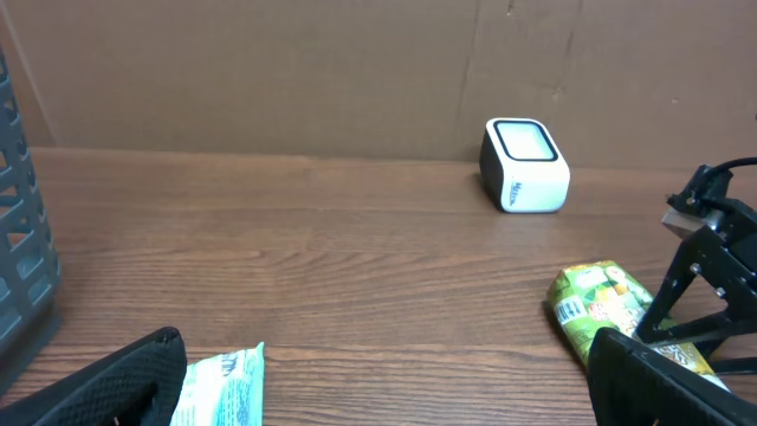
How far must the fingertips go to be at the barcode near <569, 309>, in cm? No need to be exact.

27

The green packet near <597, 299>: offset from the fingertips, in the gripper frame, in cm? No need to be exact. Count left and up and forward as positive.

(-17, -12, 17)

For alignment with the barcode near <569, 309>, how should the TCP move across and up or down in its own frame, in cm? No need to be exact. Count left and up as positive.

(-16, -14)

